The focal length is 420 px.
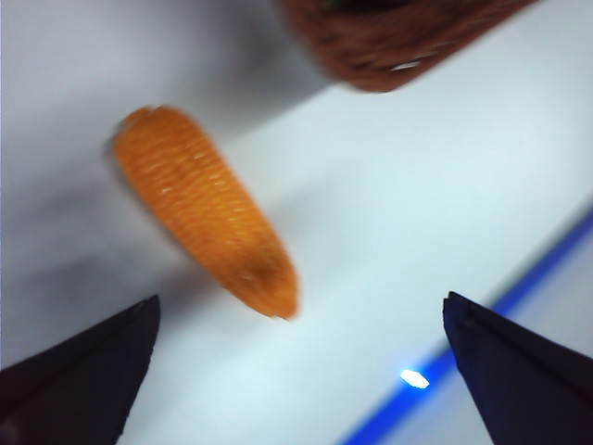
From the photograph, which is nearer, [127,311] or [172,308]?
[127,311]

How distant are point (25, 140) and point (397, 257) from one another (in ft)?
0.761

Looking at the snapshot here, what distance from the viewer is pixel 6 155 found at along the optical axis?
21.9 cm

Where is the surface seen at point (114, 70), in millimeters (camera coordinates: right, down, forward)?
(-105, -85, 235)

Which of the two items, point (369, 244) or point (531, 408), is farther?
point (369, 244)

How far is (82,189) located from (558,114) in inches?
14.10

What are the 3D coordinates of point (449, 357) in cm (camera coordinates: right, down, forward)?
(10.4, 9.6, 30.1)

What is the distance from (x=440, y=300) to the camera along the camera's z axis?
11.91 inches

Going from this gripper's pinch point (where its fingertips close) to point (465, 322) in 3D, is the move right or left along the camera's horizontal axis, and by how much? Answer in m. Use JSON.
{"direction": "right", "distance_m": 0.045}

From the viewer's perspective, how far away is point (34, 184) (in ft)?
0.730

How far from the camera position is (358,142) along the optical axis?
0.285 metres

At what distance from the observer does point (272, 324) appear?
0.851ft

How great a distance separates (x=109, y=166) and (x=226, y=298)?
99 mm

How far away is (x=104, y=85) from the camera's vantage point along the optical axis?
0.233 m

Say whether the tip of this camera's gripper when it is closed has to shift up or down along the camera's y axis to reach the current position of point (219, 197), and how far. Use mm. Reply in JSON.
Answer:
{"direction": "up", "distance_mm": 40}

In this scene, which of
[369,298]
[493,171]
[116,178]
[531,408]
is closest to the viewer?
[531,408]

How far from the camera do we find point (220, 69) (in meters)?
0.258

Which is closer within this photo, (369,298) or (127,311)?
(127,311)

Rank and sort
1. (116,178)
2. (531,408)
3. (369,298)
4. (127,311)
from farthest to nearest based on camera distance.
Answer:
(369,298)
(116,178)
(127,311)
(531,408)

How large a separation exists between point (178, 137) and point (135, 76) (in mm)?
64

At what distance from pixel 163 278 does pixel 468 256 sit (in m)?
0.215

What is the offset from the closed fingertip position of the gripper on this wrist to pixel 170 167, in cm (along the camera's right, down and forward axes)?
(-6.4, -5.4, 6.9)

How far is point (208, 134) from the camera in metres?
0.252

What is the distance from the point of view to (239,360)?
0.250 meters

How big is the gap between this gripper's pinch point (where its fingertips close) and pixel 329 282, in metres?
0.143

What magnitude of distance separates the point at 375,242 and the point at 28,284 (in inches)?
8.04

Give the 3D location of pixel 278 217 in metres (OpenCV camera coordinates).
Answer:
(-0.016, -0.004, 0.264)
